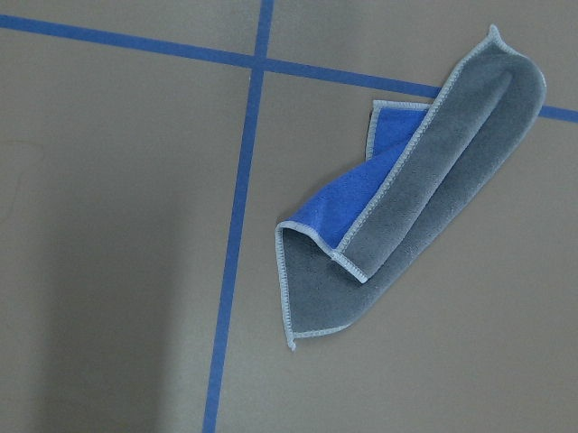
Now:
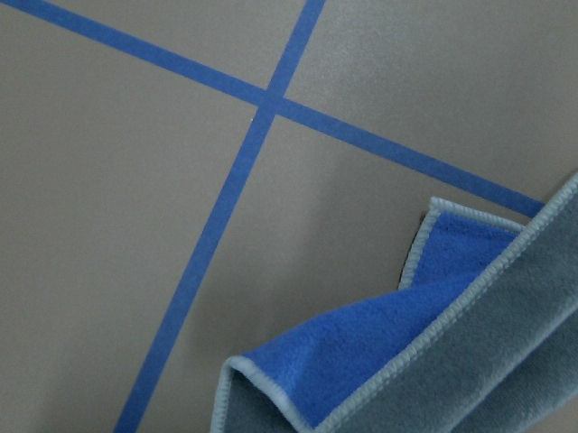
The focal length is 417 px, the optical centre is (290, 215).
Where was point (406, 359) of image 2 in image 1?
[378, 197]
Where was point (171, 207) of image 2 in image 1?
[215, 146]
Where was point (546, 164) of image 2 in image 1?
[438, 62]
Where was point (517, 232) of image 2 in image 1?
[428, 109]
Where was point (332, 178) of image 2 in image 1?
[310, 103]
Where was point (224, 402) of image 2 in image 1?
[281, 250]
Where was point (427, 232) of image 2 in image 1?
[375, 123]
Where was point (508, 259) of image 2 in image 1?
[424, 126]
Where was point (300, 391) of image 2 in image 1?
[323, 230]
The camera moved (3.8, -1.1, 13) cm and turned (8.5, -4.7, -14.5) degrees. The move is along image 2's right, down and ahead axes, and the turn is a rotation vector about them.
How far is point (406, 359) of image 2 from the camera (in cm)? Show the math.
Same point in image 1: (378, 197)
Lens distortion: small
With the camera's turn undone = (378, 197) rotated by (-8.5, 4.7, 14.5) degrees = (409, 286)
Shift in y = 286 - 359 = -73 px
Pixels from centre = 286 - 215 = 71 px
Depth = (focal length * move down - pixels from centre * move ahead) / shift = (417 * (-1.1) - 71 * 13) / (-73) = (-458.7 - 923) / (-73) = -1381.7 / (-73) = 18.9 cm
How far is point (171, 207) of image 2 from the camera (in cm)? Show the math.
Same point in image 1: (215, 146)
Lens distortion: small
With the camera's turn undone = (215, 146) rotated by (-8.5, 4.7, 14.5) degrees = (262, 196)
Shift in x = 262 - 171 = 91 px
Pixels from centre = 262 - 290 = -28 px
Depth = (focal length * move right - pixels from centre * move ahead) / shift = (417 * 3.8 - (-28) * 13) / 91 = (1584.6 - (-364)) / 91 = 1948.6 / 91 = 21.4 cm
